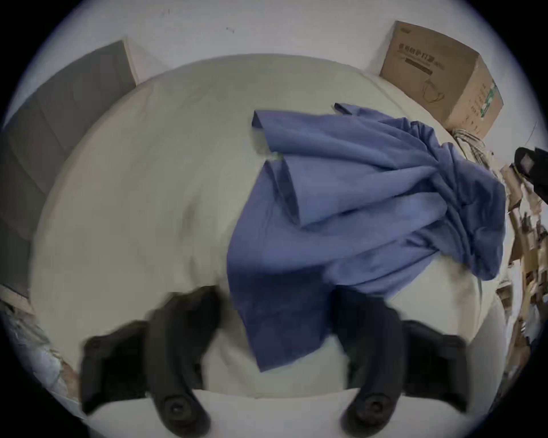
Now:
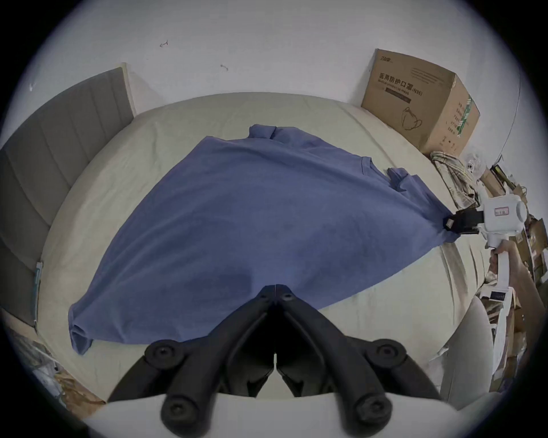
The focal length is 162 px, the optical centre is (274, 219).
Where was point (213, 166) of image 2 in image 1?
moved
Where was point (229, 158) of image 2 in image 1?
moved
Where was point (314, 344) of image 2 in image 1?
on the gripper
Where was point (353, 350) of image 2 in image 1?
on the gripper
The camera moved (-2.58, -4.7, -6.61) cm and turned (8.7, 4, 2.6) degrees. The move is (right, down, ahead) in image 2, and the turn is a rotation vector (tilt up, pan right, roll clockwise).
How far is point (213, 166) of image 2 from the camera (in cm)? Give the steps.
Same point in image 1: it moved, so can't triangulate
Estimated depth ≈ 25.3 cm
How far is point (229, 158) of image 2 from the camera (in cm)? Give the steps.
Same point in image 1: it moved, so can't triangulate
Estimated depth ≈ 26.4 cm
